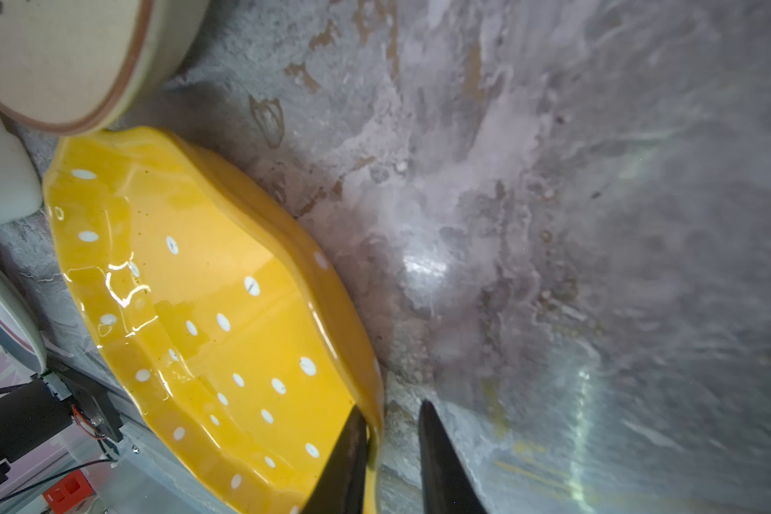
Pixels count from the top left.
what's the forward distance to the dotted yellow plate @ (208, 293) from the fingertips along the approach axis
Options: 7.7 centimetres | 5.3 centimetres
5.3 centimetres
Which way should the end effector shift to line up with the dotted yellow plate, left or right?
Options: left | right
left
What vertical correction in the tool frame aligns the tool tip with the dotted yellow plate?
Up: 1.0 centimetres.
